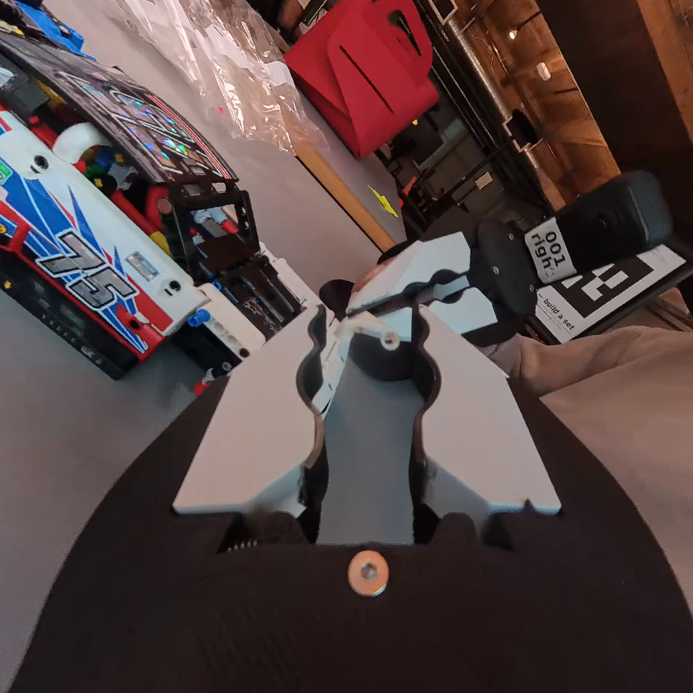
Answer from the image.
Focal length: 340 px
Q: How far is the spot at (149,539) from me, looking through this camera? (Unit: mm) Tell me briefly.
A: About 61 mm.
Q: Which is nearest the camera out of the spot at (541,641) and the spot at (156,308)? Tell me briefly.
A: The spot at (541,641) sits closer.
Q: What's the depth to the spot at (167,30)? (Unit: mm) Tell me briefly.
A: About 372 mm.
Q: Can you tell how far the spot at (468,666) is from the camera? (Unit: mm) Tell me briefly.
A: Somewhere near 41 mm.
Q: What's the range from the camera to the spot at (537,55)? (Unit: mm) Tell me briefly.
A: Close to 4673 mm.
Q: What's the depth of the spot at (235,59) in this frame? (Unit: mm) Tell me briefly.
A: It's about 449 mm away.
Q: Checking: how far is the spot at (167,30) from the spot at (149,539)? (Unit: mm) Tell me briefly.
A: Straight line: 506 mm.
